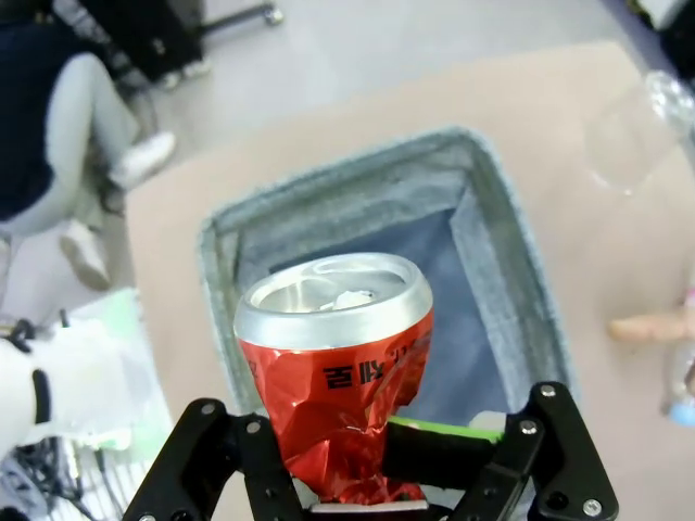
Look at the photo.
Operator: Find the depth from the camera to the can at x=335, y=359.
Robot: approximately 0.081 m
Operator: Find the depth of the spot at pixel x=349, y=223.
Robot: approximately 0.333 m
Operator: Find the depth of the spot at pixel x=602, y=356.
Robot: approximately 0.299 m
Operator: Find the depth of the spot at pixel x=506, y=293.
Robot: approximately 0.299 m
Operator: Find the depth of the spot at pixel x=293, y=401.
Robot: approximately 0.085 m
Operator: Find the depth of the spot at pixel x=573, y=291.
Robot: approximately 0.311 m
